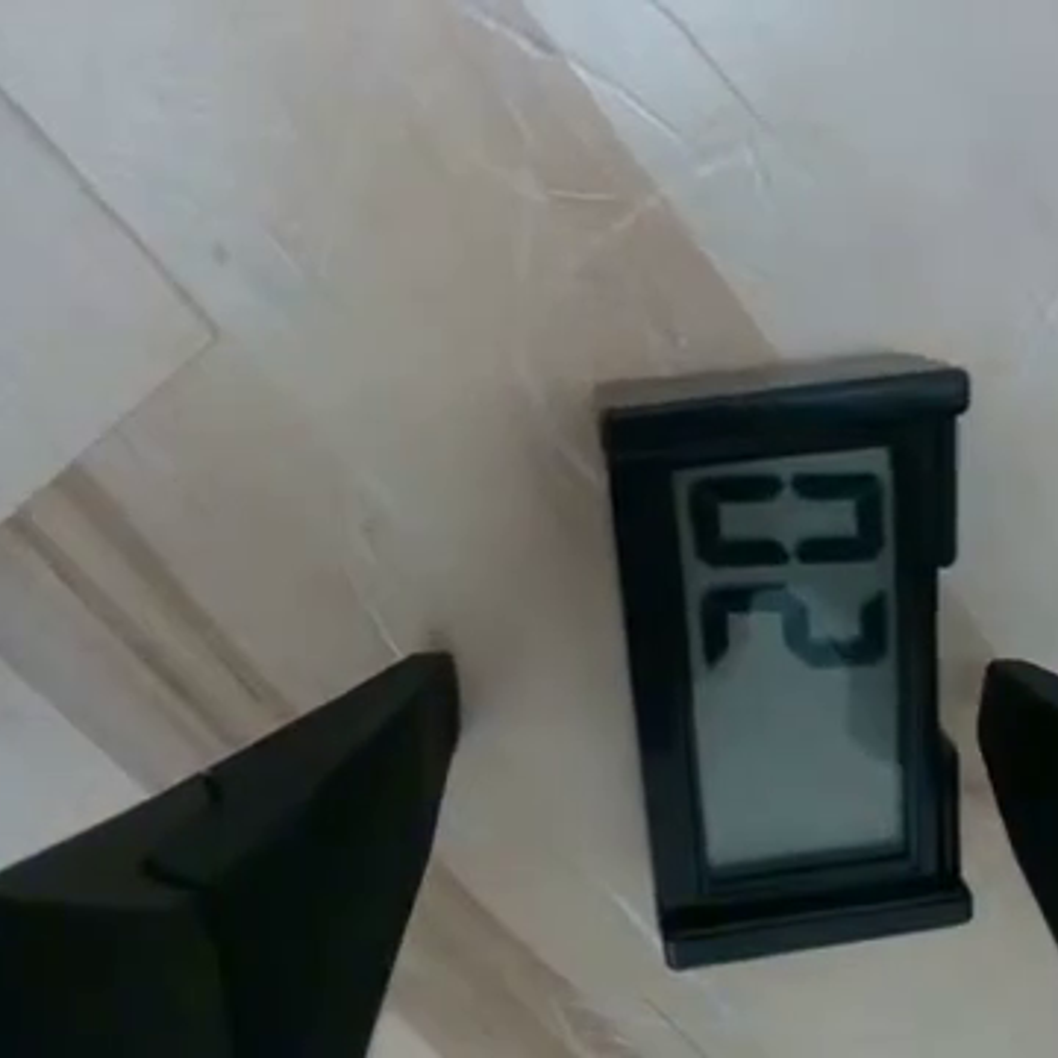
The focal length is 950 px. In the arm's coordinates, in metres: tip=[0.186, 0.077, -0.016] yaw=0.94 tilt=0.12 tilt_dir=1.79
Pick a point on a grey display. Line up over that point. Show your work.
Grey display: at (792, 662)
Spot straight below the gripper: (724, 698)
Error right in the image ≈ 0.005 m
Error up in the image ≈ 0.009 m
Image right, in the arm's axes = (cos(yaw), sin(yaw)) = (cos(0.94), sin(0.94)) = (0.590, 0.808)
Image up, in the arm's axes = (-sin(yaw), cos(yaw)) = (-0.808, 0.590)
Move = error right * image right + error up * image up = 0.005 * (0.590, 0.808) + 0.009 * (-0.808, 0.590) = (-0.004, 0.009) m
Target = tip + move = (0.186, 0.077) + (-0.004, 0.009) = (0.182, 0.086) m
Length of the move = sqrt((-0.004)^2 + 0.009^2) = 0.010 m
Lined up to begin with (within 0.02 m)? 0.010 < 0.02, so yes
